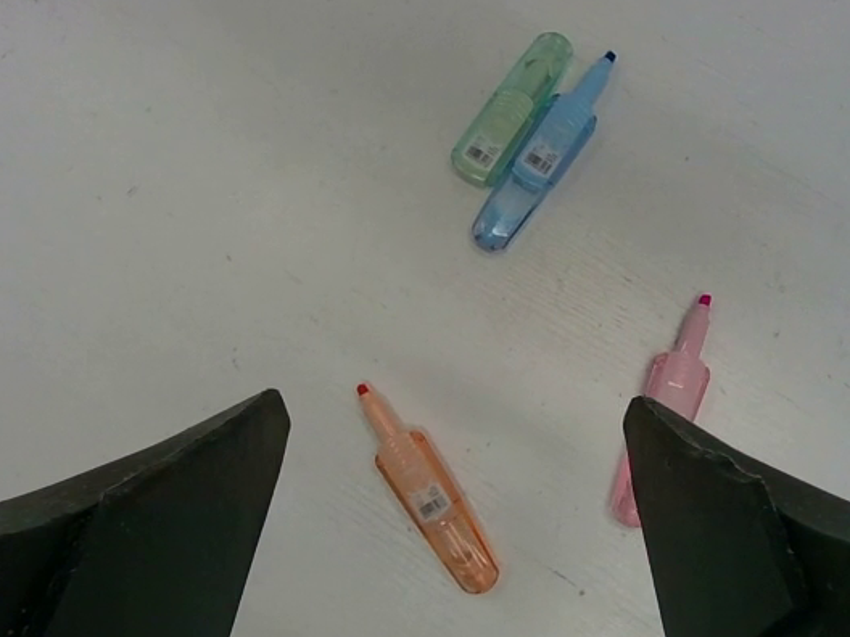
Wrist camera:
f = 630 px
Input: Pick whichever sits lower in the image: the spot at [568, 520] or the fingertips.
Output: The spot at [568, 520] is lower in the image.
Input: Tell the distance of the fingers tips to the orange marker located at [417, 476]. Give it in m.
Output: The gap is 0.164 meters.
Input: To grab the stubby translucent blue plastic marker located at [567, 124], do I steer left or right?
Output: From what I can see, right.
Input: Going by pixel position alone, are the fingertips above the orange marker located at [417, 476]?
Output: Yes.
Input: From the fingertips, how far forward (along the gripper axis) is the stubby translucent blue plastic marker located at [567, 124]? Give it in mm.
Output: 196 millimeters from the fingertips.
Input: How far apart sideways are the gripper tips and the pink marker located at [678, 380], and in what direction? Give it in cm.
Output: About 9.9 centimeters right.
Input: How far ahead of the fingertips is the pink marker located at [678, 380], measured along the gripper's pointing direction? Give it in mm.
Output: Roughly 93 millimeters ahead of the tips.
